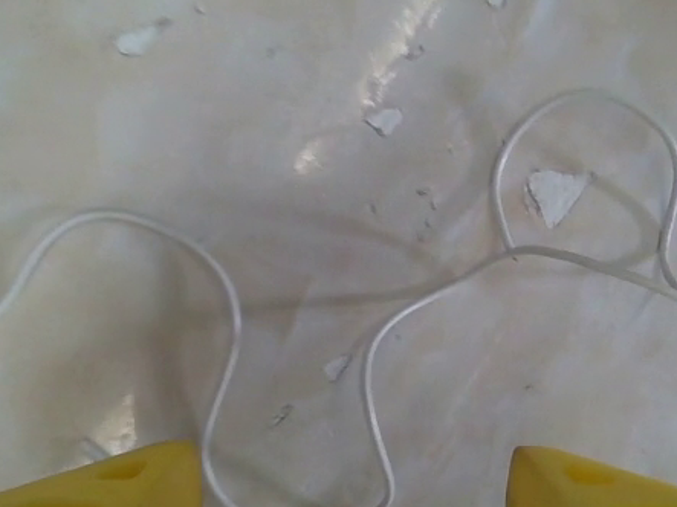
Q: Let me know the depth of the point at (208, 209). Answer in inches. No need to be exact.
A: 5 inches
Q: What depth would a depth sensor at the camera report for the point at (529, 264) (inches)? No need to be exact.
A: 5 inches
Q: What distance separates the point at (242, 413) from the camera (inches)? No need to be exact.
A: 5 inches
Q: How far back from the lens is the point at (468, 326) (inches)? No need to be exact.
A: 5 inches
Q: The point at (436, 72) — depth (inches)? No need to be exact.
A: 5 inches
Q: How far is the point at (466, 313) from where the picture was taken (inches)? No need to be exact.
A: 5 inches
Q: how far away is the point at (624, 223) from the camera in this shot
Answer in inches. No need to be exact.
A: 5 inches
